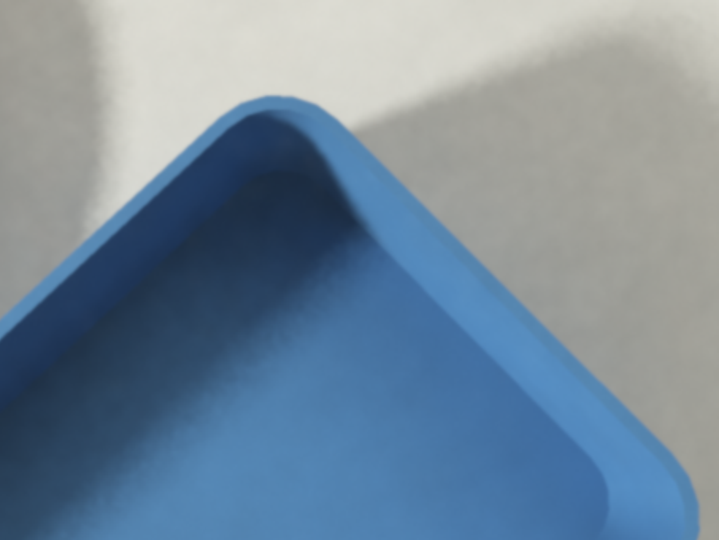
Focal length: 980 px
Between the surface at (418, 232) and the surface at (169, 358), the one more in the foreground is the surface at (418, 232).
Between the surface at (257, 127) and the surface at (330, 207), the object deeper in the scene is the surface at (330, 207).
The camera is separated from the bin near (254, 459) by 10.9 in.
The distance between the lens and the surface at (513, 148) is 11.8 in.
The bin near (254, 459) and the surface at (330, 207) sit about 3.0 in from each other.
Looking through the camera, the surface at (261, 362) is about 11.1 in away.
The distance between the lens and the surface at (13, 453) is 10.8 in.
